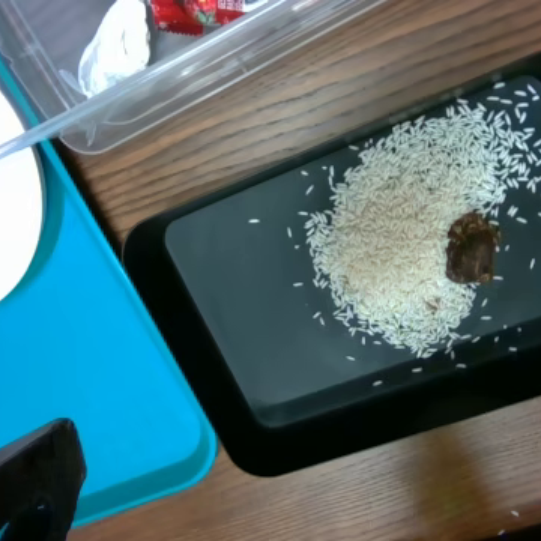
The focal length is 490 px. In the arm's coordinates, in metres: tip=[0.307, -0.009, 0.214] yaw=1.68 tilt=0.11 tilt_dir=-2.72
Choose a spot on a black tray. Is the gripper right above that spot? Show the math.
Black tray: at (302, 404)
Going straight down, the gripper lands at: (327, 213)
Offset right in the image ≈ -0.016 m
Offset up in the image ≈ -0.141 m
Image right, in the arm's axes = (cos(yaw), sin(yaw)) = (cos(1.68), sin(1.68)) = (-0.109, 0.994)
Image up, in the arm's axes = (-sin(yaw), cos(yaw)) = (-0.994, -0.109)
Move = offset right × image right + offset up × image up = -0.016 × (-0.109, 0.994) + (-0.141) × (-0.994, -0.109) = (0.142, -0.001) m
Goal = tip + move = (0.307, -0.009) + (0.142, -0.001) = (0.449, -0.010) m
Length of the move = √(0.142² + (-0.001)²) = 0.142 m
Lined up (within 0.02 m)? 0.142 ≥ 0.02, so no
